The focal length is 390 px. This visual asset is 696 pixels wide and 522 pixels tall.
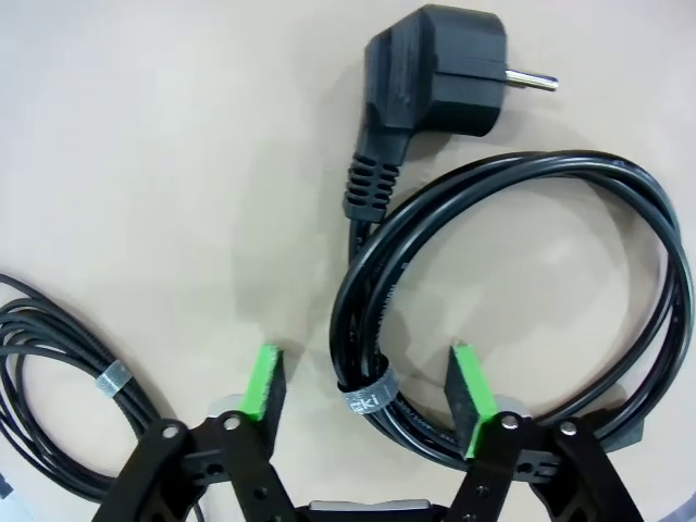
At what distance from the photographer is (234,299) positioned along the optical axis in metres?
0.147

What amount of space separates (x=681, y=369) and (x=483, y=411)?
0.460 ft

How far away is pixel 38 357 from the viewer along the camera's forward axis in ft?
0.550

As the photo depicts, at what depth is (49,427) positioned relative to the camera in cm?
18.7

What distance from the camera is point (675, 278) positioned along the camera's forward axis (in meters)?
0.119

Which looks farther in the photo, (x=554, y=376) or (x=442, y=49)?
(x=554, y=376)

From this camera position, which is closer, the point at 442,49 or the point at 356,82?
the point at 442,49

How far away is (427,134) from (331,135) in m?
0.032

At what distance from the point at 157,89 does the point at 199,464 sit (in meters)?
0.124

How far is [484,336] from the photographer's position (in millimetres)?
145

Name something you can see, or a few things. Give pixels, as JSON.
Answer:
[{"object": "cable", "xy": [363, 315]}]

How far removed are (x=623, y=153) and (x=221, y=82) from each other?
147mm

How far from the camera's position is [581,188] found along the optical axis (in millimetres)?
124

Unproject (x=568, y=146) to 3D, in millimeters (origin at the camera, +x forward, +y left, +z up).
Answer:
(120, -76, 43)

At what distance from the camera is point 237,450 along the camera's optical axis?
8.8cm

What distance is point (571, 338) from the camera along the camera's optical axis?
0.144 m

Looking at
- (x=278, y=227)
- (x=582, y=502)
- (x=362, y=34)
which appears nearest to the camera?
(x=582, y=502)

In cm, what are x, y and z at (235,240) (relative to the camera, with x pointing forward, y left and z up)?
(13.9, 4.2, 1.0)
